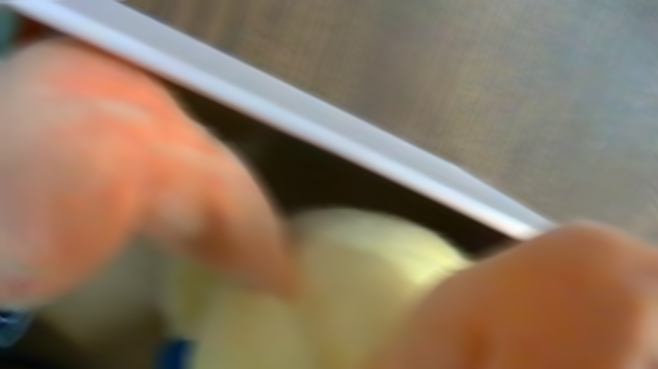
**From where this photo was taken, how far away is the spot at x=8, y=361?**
roughly 6.4 inches

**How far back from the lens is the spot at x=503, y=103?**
roughly 7.1 inches

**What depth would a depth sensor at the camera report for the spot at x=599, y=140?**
roughly 7.4 inches

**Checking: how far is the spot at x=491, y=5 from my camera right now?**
roughly 6.7 inches

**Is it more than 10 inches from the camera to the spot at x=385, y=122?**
no

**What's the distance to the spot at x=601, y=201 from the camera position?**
roughly 7.7 inches

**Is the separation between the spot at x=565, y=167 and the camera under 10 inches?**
yes

